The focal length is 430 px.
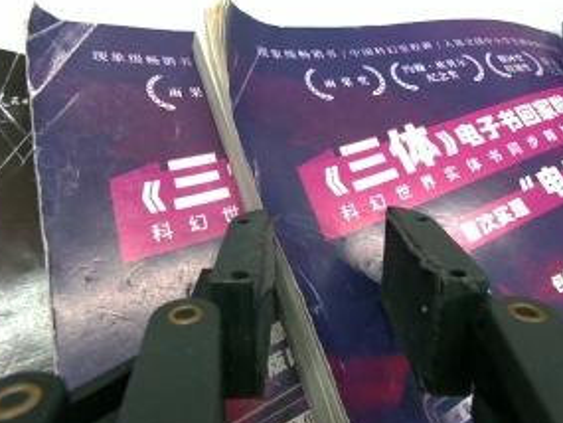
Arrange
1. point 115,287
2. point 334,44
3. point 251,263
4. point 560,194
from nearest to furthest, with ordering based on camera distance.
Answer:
point 251,263, point 115,287, point 560,194, point 334,44

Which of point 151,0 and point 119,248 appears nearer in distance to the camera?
point 119,248

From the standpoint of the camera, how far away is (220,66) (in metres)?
0.124

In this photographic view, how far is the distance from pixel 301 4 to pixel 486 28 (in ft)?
0.267

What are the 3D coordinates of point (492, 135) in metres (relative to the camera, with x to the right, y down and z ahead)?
(0.069, -0.025, 0.138)

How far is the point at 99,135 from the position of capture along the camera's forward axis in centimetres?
11.9

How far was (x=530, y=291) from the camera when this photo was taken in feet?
0.330

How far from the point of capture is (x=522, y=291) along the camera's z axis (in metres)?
0.100

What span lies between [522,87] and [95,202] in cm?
15.5

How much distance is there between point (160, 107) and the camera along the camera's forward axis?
0.131m

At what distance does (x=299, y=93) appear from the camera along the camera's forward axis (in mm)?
128

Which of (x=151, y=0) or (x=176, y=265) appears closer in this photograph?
(x=176, y=265)

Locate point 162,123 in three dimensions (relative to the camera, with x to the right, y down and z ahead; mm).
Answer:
(-35, -26, 129)

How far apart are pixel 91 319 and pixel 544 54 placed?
19.3cm

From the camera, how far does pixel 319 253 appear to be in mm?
96

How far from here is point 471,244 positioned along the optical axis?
0.346ft

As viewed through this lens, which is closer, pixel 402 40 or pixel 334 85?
pixel 334 85

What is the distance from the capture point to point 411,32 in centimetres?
16.5

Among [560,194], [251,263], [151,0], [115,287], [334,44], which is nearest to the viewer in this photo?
[251,263]

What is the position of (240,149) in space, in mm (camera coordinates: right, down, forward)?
(-11, -16, 111)

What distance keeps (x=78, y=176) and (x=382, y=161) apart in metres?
0.081

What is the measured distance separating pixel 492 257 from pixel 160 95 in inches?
4.14

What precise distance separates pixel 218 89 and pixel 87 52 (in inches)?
1.74
